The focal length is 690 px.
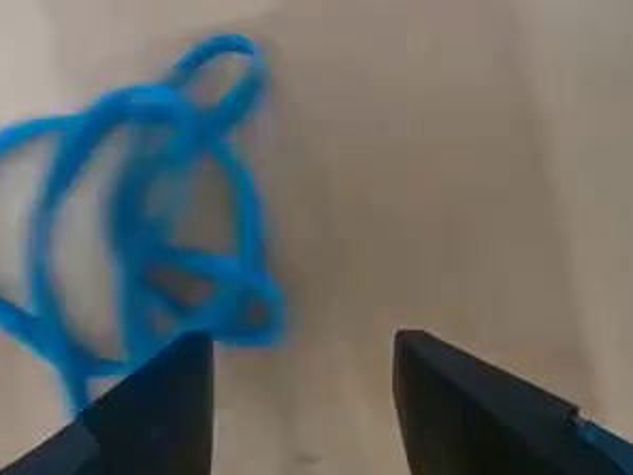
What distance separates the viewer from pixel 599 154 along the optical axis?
0.153 m

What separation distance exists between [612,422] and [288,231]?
84mm

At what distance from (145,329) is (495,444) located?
8.2cm

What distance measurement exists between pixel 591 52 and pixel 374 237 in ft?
0.197

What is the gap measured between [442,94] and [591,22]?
0.035 metres

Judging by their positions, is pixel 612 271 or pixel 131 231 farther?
pixel 612 271

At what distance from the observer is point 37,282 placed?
5.29 inches

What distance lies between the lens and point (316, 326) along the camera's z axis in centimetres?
14.5

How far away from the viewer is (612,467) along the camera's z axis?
6.7 centimetres

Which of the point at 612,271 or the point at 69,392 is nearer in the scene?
the point at 69,392

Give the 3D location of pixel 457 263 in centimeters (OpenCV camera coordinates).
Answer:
(2.9, 0.5, 14.9)

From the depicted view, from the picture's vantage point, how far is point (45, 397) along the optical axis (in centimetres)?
13.6

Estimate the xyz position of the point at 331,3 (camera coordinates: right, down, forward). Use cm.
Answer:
(0.3, -4.7, 14.2)

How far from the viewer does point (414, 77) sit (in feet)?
0.477

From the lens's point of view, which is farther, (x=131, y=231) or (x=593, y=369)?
(x=593, y=369)

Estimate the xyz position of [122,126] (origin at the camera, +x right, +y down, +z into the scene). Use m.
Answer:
(-0.039, -0.022, 0.135)

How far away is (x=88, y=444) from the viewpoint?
0.066m

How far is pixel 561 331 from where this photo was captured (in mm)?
154

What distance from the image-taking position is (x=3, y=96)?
0.431 feet

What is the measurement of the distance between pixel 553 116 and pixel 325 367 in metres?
0.071
